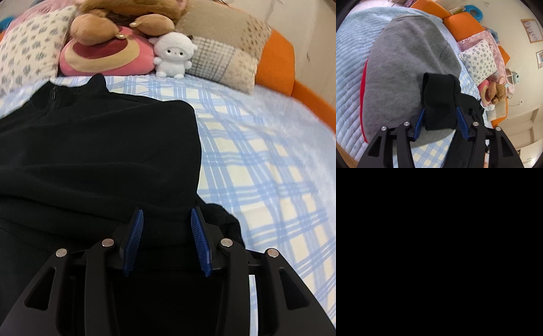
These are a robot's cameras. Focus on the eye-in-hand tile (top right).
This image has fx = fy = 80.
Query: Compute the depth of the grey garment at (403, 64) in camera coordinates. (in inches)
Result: Its depth is about 3.8 inches.
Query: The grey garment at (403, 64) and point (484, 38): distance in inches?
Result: Close to 36.9 inches.
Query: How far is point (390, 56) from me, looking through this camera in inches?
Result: 3.4 inches or so.
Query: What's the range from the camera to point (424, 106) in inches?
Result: It's roughly 4.1 inches from the lens.
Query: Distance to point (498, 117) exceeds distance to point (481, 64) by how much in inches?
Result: Close to 10.9 inches.
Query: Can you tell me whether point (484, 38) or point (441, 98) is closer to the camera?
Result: Point (441, 98) is nearer.
